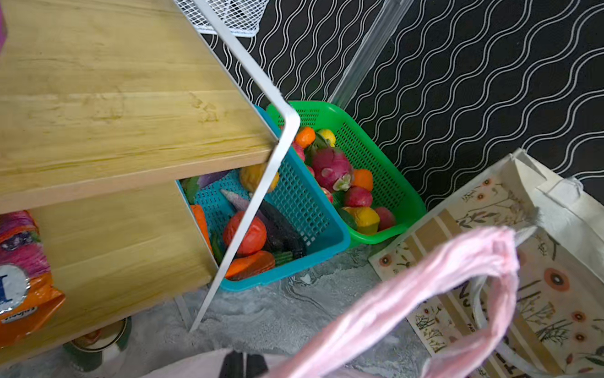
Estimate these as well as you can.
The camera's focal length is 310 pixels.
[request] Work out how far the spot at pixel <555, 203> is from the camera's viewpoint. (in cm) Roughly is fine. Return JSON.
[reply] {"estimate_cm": 58}
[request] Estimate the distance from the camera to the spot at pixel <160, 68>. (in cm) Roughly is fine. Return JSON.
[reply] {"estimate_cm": 20}
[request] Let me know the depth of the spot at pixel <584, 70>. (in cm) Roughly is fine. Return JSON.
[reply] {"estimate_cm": 56}
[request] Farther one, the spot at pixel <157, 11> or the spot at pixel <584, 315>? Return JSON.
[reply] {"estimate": "spot at pixel <584, 315>"}
